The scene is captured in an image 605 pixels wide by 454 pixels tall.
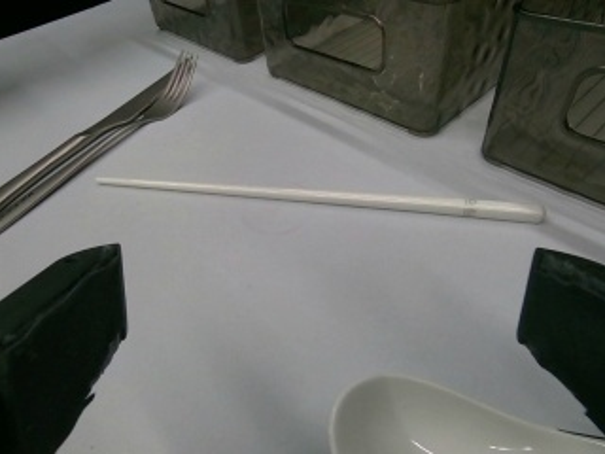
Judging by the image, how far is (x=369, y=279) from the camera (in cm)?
18.2

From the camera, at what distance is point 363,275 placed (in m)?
0.184

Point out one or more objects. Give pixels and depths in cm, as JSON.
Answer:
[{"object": "white spoon", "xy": [456, 420], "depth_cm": 13.0}]

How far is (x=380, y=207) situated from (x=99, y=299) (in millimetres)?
162

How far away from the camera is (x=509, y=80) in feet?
0.639

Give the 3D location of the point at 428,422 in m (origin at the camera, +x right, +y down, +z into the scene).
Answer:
(0.039, 0.062, 0.131)

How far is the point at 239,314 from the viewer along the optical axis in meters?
0.176

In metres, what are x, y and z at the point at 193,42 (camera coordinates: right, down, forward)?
(-0.103, -0.175, 0.384)

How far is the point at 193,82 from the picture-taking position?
0.331 metres

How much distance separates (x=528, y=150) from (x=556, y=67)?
1.65 inches

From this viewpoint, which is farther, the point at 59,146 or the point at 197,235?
the point at 59,146

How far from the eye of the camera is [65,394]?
0.063m

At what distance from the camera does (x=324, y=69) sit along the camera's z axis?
274 mm

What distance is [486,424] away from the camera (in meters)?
0.128

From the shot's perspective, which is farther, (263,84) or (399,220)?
(263,84)

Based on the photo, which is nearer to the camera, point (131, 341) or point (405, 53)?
point (131, 341)

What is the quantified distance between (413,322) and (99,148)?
234mm

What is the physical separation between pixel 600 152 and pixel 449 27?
8.9 centimetres
